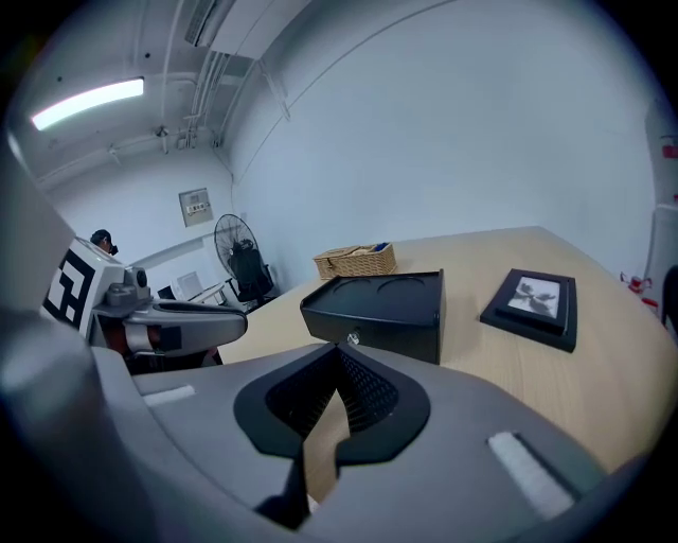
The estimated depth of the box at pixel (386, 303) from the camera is 24 centimeters.
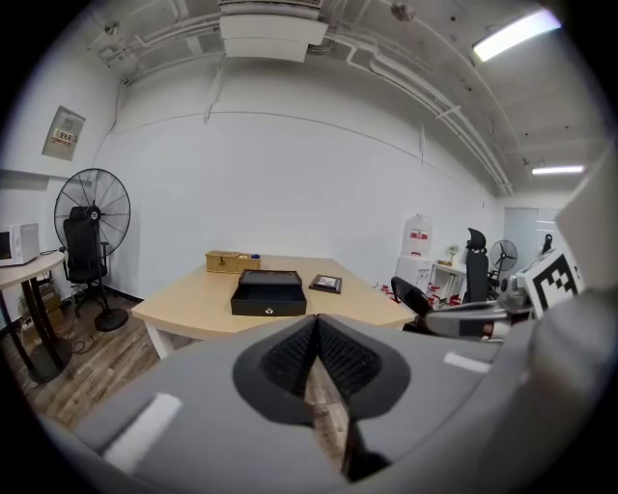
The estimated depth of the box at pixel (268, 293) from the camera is 53 centimeters.
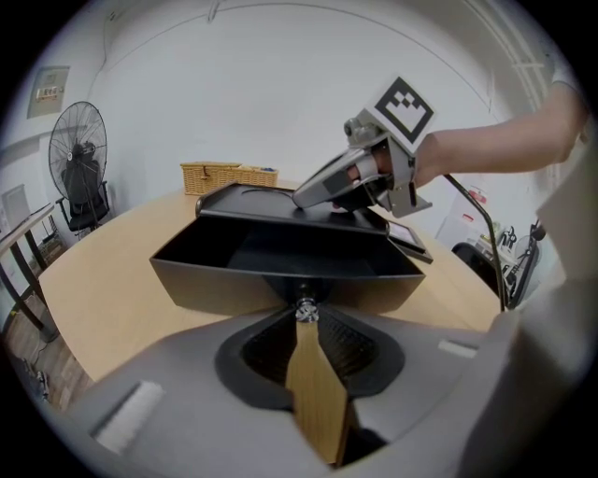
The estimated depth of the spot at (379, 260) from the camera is 20 centimeters.
